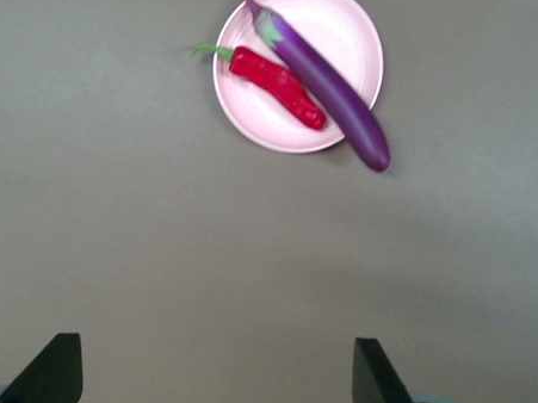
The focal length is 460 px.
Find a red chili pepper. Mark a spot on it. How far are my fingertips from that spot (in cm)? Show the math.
Where the fingertips would meet: pixel (218, 364), depth ≈ 16.4 cm
Red chili pepper: pixel (263, 72), depth ≈ 53.4 cm
Forward = object depth − fingertip depth = 53.4 − 16.4 = 37.0 cm
Right of the fingertips ≈ 2.9 cm
Down from the fingertips ≈ -19.8 cm
Distance = √(forward² + right² + down²) = √(37.0² + 2.9² + (-19.8)²) = 42.1 cm
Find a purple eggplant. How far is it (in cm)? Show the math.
Location: (327, 84)
Edges: (309, 87), (332, 68)
Size in pixels = √((332 − 309)² + (87 − 68)²) = 30 px
Actual size ≈ 3.2 cm
Distance = focal length × actual size ÷ size in pixels = 460 × 3.2 ÷ 30 = 49.1 cm
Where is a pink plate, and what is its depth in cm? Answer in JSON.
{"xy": [321, 12], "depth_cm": 55.6}
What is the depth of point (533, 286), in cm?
58.2
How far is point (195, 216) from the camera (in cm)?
59.0
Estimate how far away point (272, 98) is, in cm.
56.6
